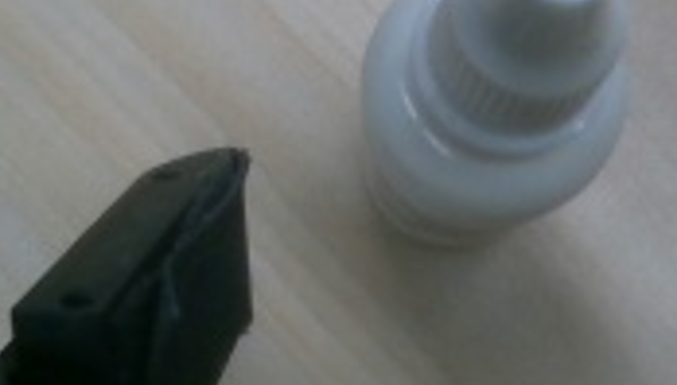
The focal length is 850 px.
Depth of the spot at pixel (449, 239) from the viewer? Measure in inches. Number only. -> 5.6
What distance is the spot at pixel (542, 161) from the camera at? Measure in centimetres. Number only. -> 8.7
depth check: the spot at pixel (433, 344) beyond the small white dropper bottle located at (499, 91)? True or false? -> True.
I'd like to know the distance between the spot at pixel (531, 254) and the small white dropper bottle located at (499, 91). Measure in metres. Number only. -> 0.075
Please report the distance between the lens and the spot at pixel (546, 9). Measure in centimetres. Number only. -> 6.1
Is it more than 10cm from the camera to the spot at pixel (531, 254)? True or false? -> True.
